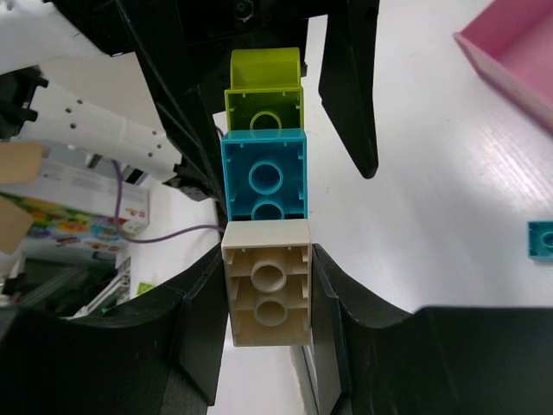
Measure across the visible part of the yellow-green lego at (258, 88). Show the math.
Actual span: about 3.1 cm
Endpoints: (225, 90), (301, 87)
Apparent span = sqrt((301 - 225)^2 + (90 - 87)^2) = 76 px
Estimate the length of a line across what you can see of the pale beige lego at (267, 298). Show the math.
Actual span: about 5.0 cm
Endpoints: (265, 220), (269, 345)
Apparent span = sqrt((269 - 265)^2 + (345 - 220)^2) = 125 px
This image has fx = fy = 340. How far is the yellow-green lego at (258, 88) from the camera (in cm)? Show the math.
Depth = focal length * actual span / apparent span = 340 * 3.1 / 76 = 13.9 cm
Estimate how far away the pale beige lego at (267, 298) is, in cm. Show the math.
Depth = focal length * actual span / apparent span = 340 * 5.0 / 125 = 13.6 cm
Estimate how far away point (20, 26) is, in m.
0.263
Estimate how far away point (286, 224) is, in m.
0.131
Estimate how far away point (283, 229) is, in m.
0.127
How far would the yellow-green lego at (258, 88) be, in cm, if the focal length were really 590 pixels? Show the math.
Depth = focal length * actual span / apparent span = 590 * 3.1 / 76 = 24.1 cm
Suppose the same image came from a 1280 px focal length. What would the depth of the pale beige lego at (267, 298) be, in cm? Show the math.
Depth = focal length * actual span / apparent span = 1280 * 5.0 / 125 = 51.2 cm
